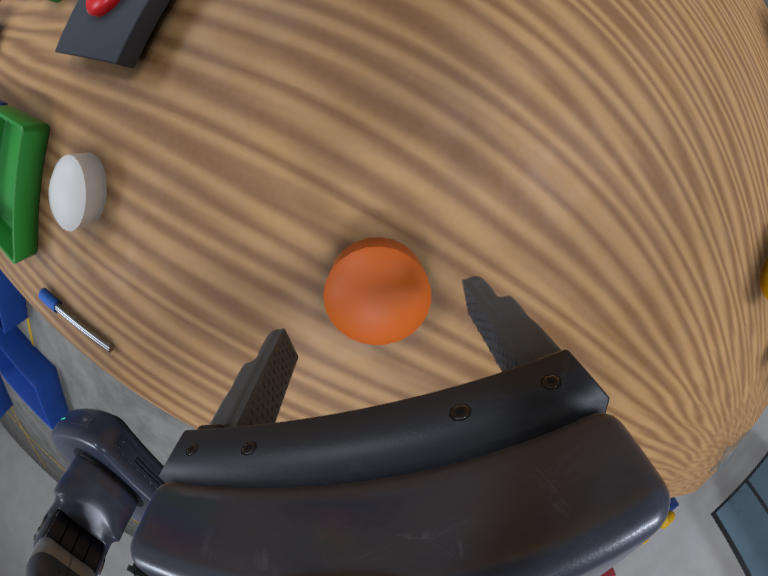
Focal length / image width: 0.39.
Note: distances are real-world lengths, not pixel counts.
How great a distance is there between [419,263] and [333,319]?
0.071 metres

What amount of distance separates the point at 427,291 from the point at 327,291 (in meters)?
0.067

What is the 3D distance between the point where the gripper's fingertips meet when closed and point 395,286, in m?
0.043

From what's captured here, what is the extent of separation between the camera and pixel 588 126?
0.182m

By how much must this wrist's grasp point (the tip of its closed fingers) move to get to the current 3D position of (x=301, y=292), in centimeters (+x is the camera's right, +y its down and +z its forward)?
(-6.0, -1.4, 7.6)

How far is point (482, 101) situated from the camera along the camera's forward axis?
0.179 metres

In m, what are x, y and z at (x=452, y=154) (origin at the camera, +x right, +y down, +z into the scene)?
(0.048, -0.094, 0.194)

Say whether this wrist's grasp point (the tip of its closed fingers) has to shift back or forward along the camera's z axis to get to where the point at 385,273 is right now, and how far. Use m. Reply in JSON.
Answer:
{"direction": "forward", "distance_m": 0.034}

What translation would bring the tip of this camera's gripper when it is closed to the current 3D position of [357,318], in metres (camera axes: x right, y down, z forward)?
(-0.013, 0.003, 0.046)

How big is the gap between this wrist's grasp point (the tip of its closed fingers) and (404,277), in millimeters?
46

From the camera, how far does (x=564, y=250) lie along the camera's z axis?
22.3 cm

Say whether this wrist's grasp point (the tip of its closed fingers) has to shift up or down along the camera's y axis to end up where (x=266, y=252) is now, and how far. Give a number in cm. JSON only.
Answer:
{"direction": "up", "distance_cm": 4.4}

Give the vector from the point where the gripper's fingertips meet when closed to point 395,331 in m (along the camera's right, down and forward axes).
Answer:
(0.012, 0.013, 0.050)

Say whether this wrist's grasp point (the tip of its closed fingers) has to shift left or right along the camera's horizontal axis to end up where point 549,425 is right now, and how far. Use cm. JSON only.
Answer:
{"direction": "right", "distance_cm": 3.5}

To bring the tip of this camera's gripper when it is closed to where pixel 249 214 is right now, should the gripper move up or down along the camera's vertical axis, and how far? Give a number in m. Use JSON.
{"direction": "up", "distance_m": 0.072}

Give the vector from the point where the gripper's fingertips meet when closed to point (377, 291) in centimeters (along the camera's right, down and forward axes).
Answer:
(0.0, -1.5, 3.9)

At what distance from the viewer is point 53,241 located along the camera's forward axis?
0.652 feet

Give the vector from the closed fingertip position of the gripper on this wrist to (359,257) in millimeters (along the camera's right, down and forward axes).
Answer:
(-11, -37, 35)

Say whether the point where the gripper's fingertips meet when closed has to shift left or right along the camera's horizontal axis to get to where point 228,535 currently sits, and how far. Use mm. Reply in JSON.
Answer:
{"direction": "left", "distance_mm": 25}

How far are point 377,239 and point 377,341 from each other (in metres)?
0.072
